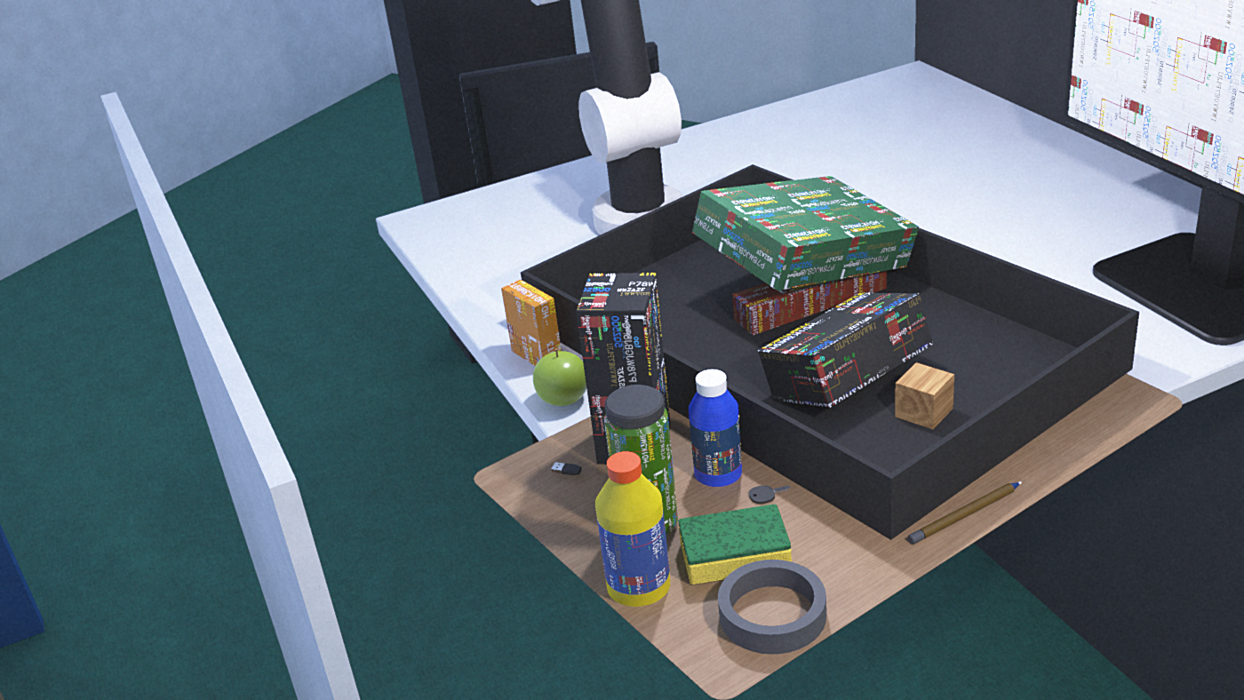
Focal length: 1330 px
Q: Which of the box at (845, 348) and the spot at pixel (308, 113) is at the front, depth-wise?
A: the box at (845, 348)
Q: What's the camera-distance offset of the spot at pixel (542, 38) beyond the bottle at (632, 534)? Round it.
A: about 6 ft
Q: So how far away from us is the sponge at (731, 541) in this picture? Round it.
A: about 4 ft
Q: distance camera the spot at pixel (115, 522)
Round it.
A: about 10 ft
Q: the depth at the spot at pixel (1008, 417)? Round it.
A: about 4 ft
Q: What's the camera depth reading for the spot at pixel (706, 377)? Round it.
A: about 4 ft
